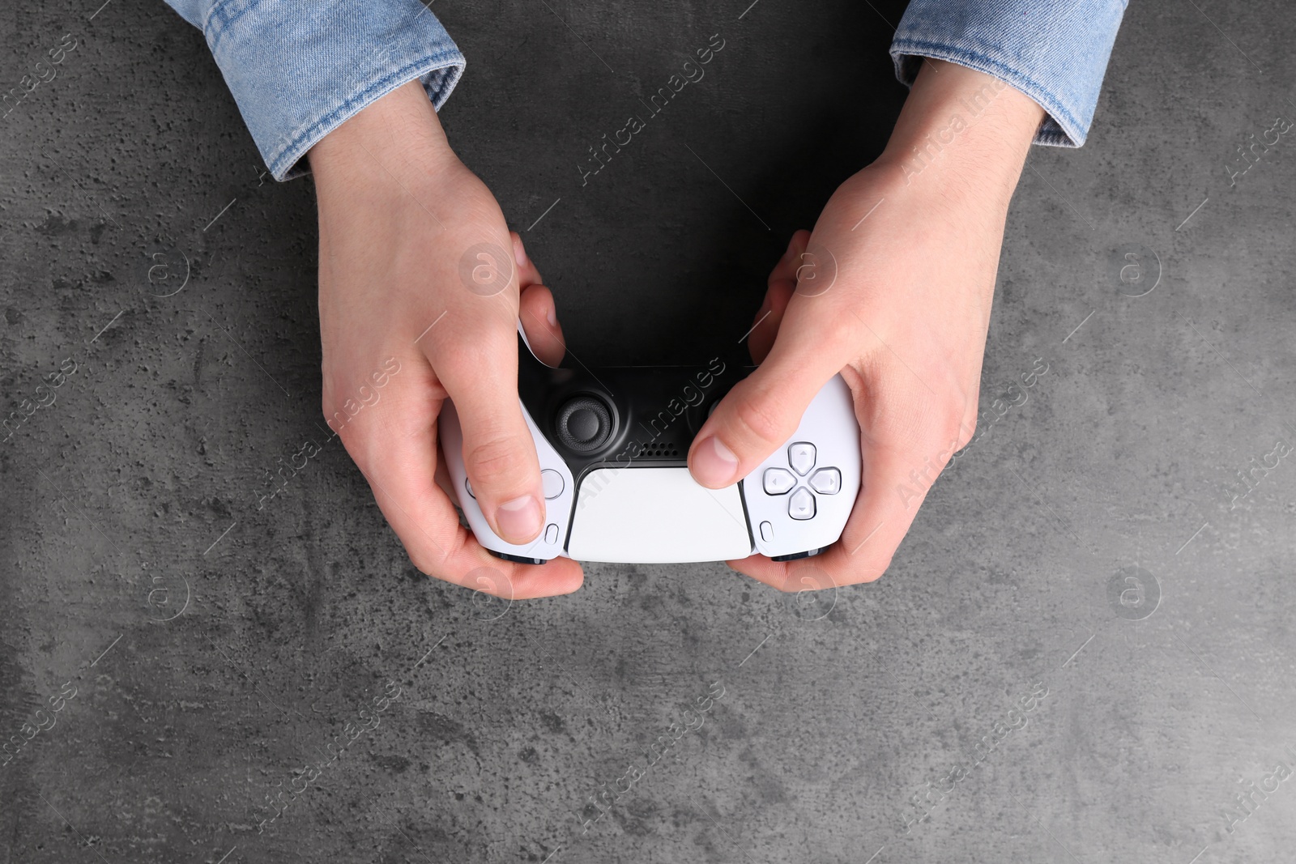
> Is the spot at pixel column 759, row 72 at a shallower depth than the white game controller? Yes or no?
no
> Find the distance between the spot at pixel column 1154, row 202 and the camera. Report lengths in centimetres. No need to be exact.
40 cm
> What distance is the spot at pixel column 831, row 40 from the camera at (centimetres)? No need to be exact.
40 cm
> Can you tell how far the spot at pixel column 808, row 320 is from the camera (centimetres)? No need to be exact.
30 cm
